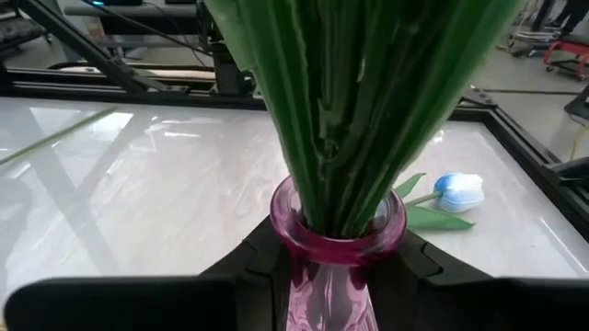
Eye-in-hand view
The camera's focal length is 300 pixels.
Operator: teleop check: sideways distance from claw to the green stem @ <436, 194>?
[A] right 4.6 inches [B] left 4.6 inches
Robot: [A]
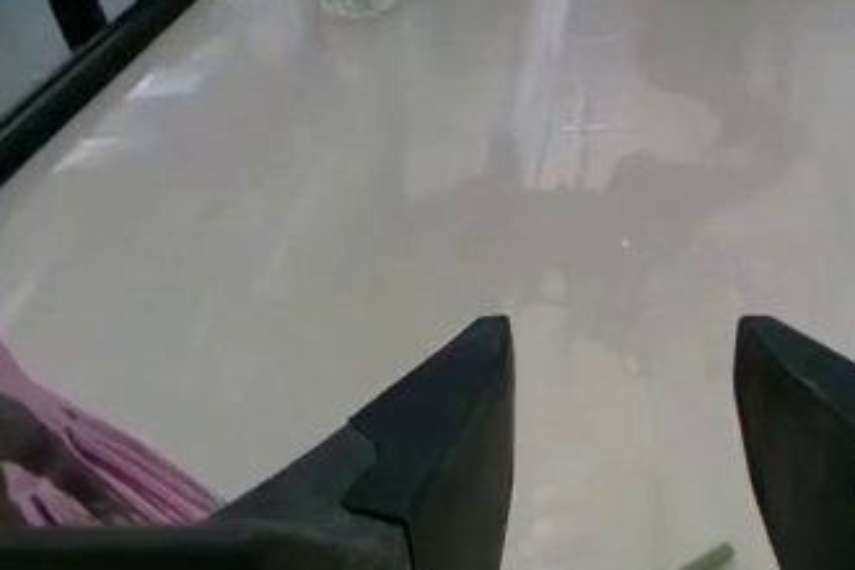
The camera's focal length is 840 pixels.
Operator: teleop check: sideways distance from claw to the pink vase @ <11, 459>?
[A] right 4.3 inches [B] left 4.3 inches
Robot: [B]
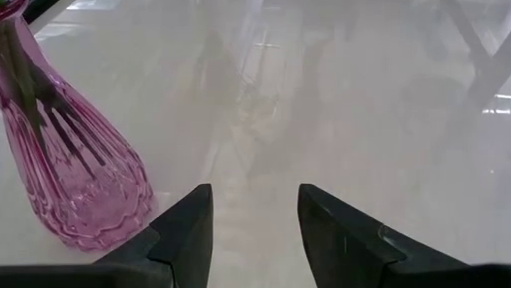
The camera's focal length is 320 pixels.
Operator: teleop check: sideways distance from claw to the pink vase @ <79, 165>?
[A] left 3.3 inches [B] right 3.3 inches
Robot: [A]
